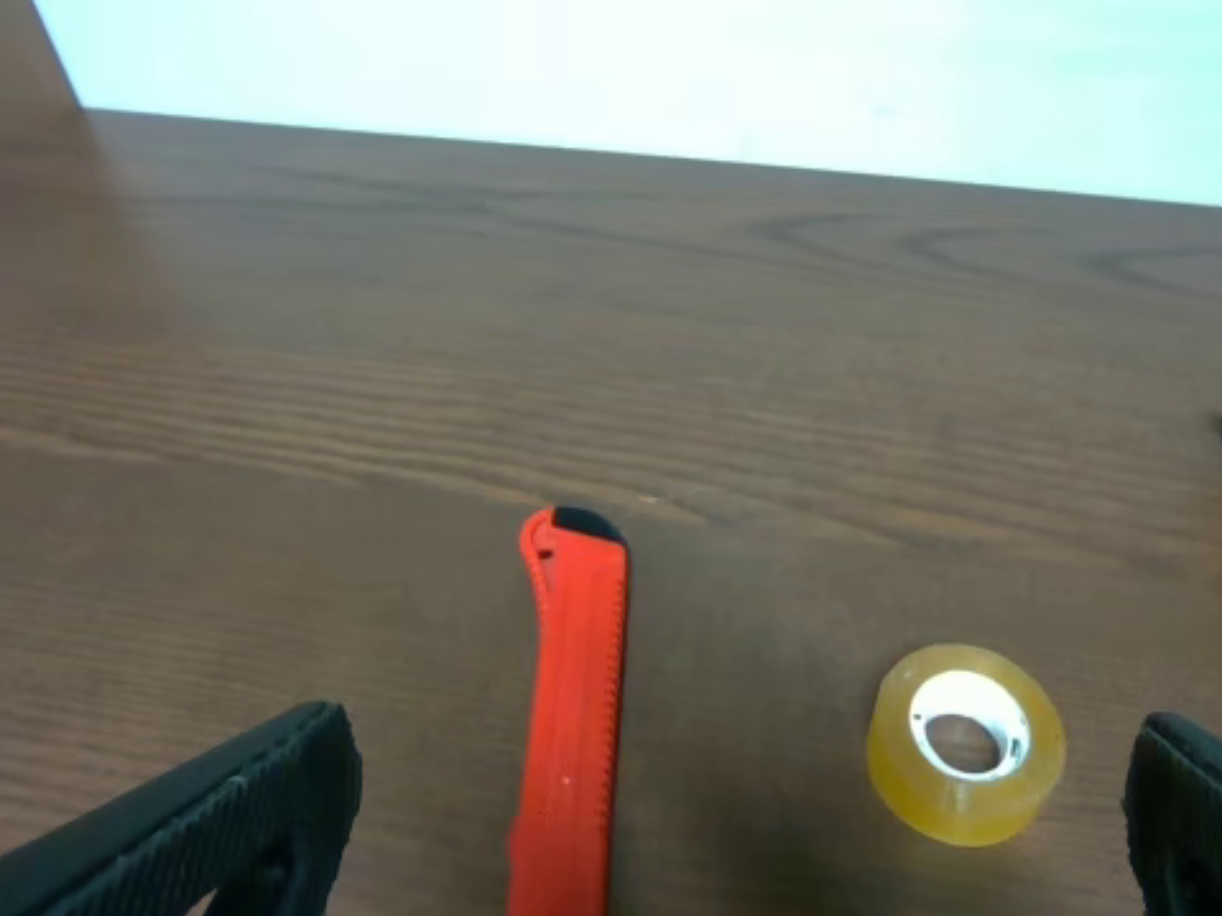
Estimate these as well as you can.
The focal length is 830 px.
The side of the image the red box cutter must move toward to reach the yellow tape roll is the right.
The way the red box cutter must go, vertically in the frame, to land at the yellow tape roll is down.
